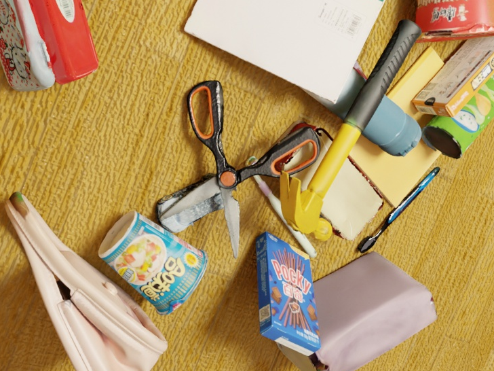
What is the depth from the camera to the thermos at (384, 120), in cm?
85.0
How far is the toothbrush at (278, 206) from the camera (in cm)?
87.7
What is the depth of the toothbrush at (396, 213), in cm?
96.7
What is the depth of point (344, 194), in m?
0.823
